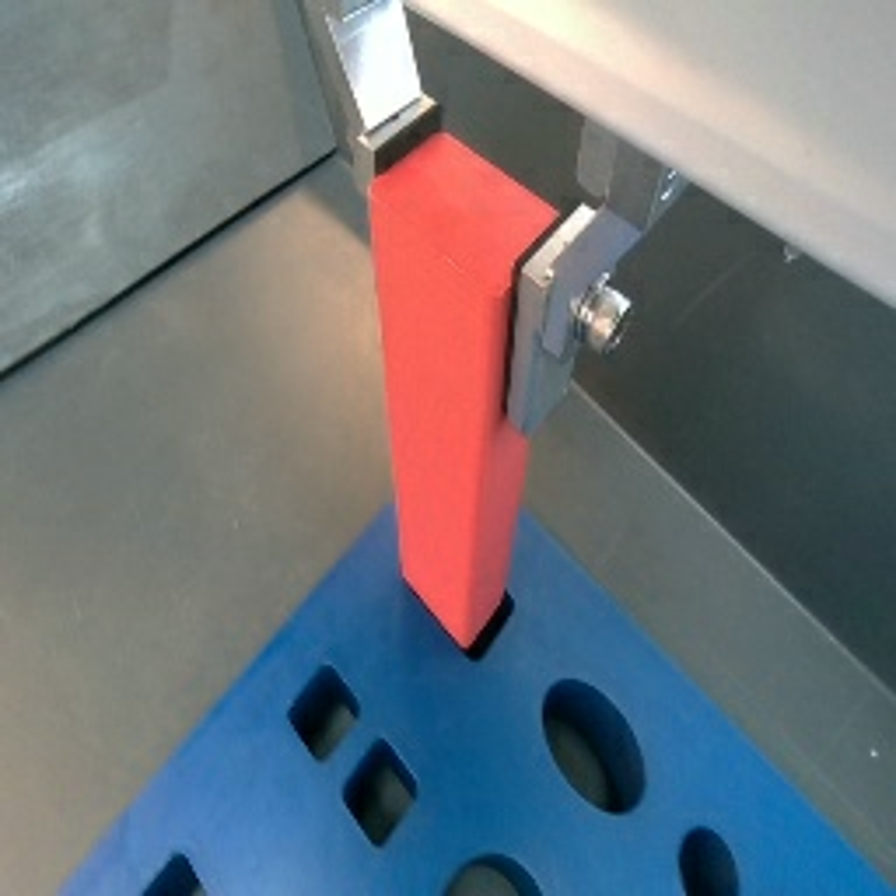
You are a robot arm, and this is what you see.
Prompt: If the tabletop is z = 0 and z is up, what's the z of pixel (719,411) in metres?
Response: roughly 0.044 m

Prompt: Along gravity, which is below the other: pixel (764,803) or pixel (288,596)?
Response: pixel (288,596)

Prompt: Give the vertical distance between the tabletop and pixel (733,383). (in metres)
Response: roughly 0.059 m

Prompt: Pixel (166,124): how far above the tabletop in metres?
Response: roughly 0.045 m

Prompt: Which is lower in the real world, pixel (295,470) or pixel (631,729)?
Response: pixel (295,470)

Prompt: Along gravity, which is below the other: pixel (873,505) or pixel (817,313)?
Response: pixel (873,505)

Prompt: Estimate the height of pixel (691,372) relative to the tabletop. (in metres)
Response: roughly 0.050 m

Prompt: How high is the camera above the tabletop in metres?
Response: roughly 0.276 m

